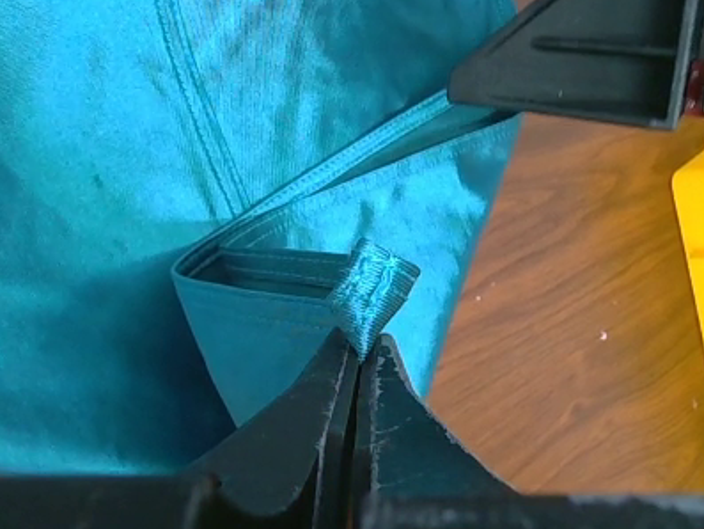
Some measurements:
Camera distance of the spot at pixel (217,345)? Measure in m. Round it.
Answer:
approx. 0.18 metres
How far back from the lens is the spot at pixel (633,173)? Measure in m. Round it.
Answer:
approx. 0.39 metres
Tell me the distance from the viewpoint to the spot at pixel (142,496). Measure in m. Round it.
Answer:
approx. 0.03 metres
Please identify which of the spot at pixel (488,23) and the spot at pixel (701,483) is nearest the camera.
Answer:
the spot at pixel (488,23)
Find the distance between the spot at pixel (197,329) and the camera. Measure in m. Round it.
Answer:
approx. 0.19 metres
